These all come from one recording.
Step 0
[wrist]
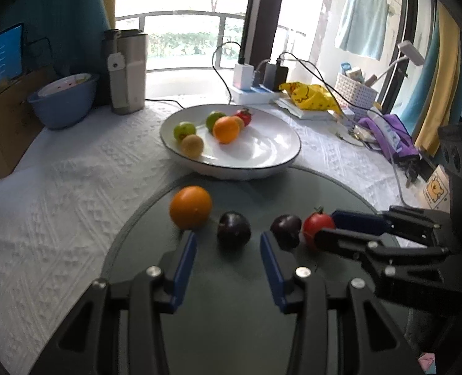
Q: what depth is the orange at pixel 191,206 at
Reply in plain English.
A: Approximately 137 mm.
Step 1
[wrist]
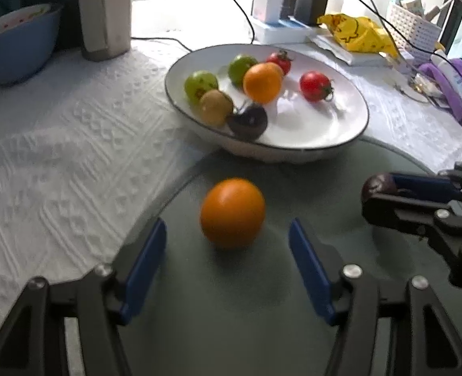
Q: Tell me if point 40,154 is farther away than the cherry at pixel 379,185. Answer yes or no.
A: yes
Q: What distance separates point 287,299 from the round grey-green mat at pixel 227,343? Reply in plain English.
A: I'd say 39 mm.
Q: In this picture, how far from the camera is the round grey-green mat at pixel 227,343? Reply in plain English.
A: Maybe 103 mm.
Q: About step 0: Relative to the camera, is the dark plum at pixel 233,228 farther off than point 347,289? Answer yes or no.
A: yes
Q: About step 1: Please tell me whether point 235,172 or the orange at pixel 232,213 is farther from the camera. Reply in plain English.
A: Point 235,172 is deeper.
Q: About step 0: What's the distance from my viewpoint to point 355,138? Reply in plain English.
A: I'd say 345 mm.
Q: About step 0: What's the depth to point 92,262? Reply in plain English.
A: It's roughly 116 mm from the lens.
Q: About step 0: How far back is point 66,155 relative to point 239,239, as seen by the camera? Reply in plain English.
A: Estimated 60 mm.
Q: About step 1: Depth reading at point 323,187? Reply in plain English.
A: Around 166 mm.
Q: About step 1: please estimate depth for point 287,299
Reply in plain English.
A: Depth: 119 mm.
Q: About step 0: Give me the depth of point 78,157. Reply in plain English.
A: That's 198 mm.
